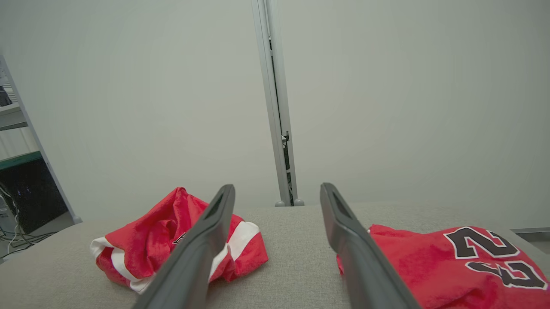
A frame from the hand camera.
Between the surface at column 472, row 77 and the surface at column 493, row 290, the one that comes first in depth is the surface at column 493, row 290.
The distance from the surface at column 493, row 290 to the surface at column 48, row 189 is 223.7 cm.
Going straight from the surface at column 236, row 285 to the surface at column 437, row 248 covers 26.1 cm.
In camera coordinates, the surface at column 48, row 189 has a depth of 146.8 cm.
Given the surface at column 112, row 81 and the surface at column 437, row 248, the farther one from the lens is the surface at column 112, row 81.
